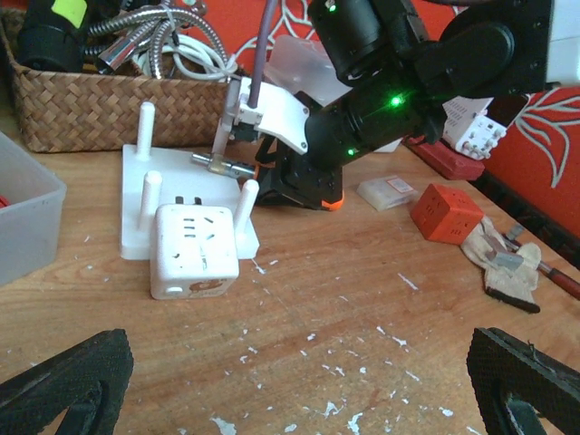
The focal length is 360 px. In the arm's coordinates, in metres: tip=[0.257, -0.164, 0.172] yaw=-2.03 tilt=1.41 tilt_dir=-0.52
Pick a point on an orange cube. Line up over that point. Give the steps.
Orange cube: at (444, 210)
Spot straight below the gripper: below the image
Offset right in the image ≈ 0.233 m
Offset up in the image ≈ 0.326 m
Image right, in the arm's axes = (cos(yaw), sin(yaw)) = (cos(-2.03), sin(-2.03)) = (-0.443, -0.896)
Image up, in the arm's axes = (-sin(yaw), cos(yaw)) = (0.896, -0.443)
Move = offset right × image right + offset up × image up = 0.233 × (-0.443, -0.896) + 0.326 × (0.896, -0.443) = (0.189, -0.353) m
New position = tip + move = (0.257, -0.164) + (0.189, -0.353) = (0.446, -0.517) m
Distance to move = √(0.189² + (-0.353)²) = 0.400 m
Already lined up (within 0.02 m)? 0.400 ≥ 0.02, so no
